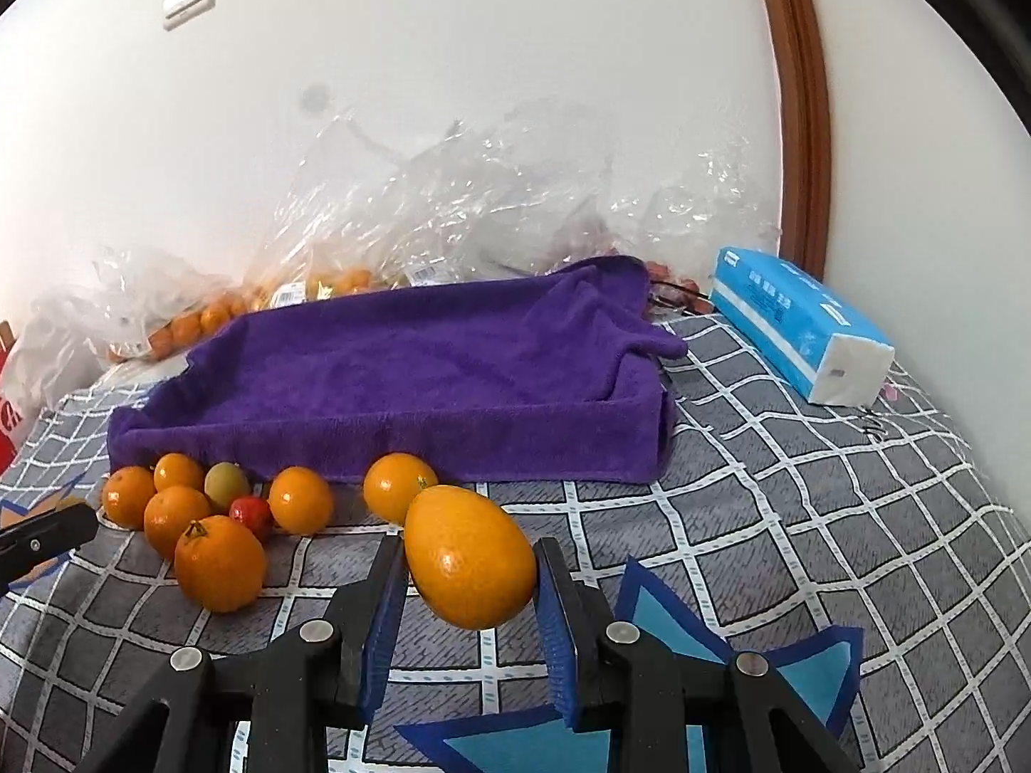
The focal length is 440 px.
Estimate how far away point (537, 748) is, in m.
0.107
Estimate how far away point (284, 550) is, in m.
0.190
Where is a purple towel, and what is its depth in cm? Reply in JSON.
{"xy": [530, 379], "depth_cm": 27.8}
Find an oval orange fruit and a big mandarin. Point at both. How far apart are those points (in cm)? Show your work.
Oval orange fruit: pixel (396, 478), depth ≈ 18.9 cm
Big mandarin: pixel (174, 507), depth ≈ 18.2 cm
Gap in the image plane ≈ 11.7 cm
Depth gap = 18.9 − 18.2 = 0.7 cm
Total distance = √(gap in the image plane² + depth gap²) = √(11.7² + 0.7²) = 11.7 cm
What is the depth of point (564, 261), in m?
0.382
